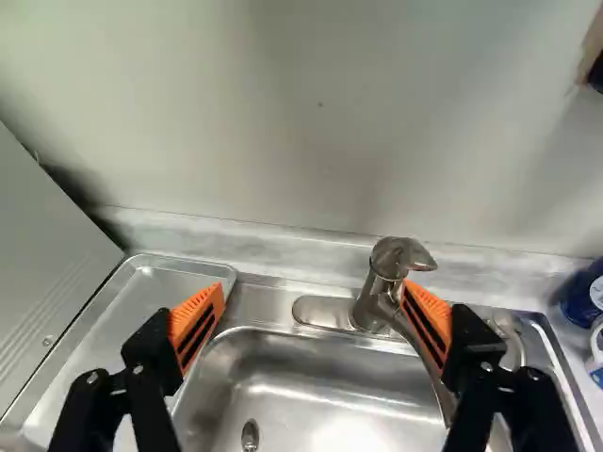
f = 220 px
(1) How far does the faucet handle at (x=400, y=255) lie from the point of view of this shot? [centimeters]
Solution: It's 23.9 centimeters away.
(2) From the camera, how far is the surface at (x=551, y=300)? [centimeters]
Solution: It's roughly 38.7 centimeters from the lens.
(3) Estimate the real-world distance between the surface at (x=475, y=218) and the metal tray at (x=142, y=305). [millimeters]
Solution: Roughly 583 millimeters in a straight line.
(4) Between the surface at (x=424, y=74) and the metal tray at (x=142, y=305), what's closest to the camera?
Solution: The surface at (x=424, y=74) is the nearer one.
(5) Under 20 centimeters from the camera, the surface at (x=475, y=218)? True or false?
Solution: false
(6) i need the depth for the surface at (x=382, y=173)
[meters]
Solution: 0.303 meters or so.
